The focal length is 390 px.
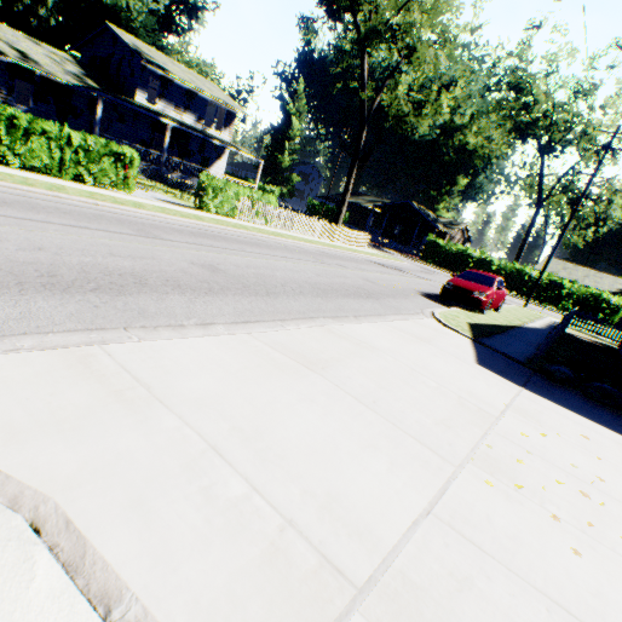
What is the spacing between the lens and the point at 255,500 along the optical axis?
2.57m

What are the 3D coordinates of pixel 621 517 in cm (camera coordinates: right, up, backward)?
(331, -221, -403)

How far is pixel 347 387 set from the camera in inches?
190

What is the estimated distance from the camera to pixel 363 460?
3.47 m

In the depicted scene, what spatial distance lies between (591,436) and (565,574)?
13.8 feet

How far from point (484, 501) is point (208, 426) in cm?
262

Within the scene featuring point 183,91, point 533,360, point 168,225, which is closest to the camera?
point 533,360

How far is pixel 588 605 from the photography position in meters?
2.67

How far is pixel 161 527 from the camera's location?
2.14m

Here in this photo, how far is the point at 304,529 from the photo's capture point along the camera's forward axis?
2.48 meters

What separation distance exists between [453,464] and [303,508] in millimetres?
2039

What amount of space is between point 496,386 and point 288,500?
18.9 feet

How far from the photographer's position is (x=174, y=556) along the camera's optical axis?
2.00 metres

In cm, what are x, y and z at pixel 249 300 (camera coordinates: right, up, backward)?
(-116, 16, -733)

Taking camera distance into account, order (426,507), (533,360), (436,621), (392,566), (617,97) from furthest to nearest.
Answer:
(617,97) > (533,360) > (426,507) > (392,566) > (436,621)

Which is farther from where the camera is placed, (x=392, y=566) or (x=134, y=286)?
(x=134, y=286)

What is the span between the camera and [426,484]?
136 inches

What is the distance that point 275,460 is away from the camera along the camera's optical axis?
3.04m

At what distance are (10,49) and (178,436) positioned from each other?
3354cm

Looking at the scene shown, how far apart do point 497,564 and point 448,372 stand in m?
4.38

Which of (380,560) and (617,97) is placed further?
(617,97)

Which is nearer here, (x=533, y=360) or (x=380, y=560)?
(x=380, y=560)

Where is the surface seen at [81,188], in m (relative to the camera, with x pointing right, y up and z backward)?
(-8.04, 4.23, -13.78)
